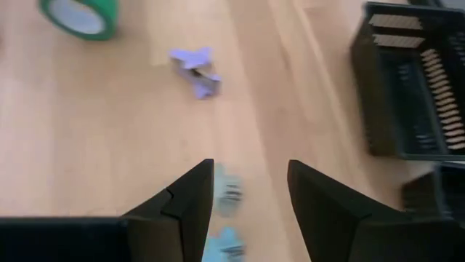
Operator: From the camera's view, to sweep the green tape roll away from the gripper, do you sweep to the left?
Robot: yes
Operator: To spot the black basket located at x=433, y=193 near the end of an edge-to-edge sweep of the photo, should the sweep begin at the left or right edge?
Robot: left
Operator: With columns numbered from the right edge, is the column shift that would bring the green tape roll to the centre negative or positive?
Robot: negative
